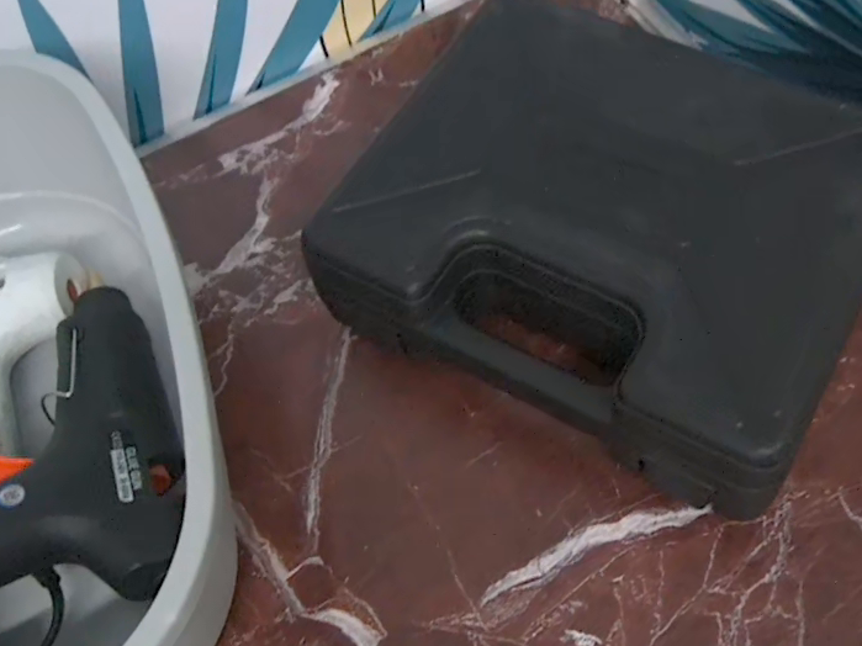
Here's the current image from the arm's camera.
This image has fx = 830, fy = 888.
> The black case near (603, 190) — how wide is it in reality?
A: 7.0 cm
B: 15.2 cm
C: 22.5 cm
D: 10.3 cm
C: 22.5 cm
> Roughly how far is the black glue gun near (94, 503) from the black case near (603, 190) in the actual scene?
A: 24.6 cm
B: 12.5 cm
A: 24.6 cm
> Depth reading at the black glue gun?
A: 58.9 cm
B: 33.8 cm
B: 33.8 cm
